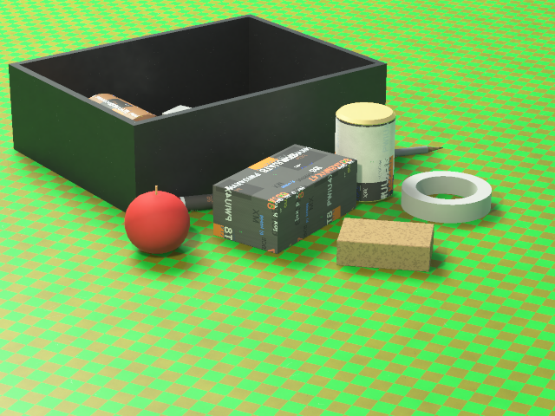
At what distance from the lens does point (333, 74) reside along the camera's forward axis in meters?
2.027

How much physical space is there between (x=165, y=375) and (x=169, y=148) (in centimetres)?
42.7

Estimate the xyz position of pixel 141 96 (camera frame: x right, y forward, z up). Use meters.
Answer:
(-0.191, 2.202, 0.157)

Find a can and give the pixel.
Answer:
(368, 146)

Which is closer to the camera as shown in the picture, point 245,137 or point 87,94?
point 245,137

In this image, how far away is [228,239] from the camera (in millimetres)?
1837

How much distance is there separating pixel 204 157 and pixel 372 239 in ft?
0.901

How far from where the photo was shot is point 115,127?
1.879m

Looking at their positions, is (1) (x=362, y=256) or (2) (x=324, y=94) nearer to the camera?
(1) (x=362, y=256)

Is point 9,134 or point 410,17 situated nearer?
point 9,134

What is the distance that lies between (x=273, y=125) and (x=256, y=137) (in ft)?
0.097

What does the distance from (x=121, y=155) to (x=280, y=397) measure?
0.496 meters

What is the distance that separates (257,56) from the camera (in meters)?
2.282

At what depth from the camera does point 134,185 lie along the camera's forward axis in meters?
1.876

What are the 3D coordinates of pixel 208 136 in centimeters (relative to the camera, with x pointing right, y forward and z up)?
(-8.5, 192.1, 8.8)

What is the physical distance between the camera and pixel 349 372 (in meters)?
1.543

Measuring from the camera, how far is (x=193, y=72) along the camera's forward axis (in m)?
2.246

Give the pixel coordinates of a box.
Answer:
[284,198]

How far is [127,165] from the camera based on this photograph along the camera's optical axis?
187.7 centimetres
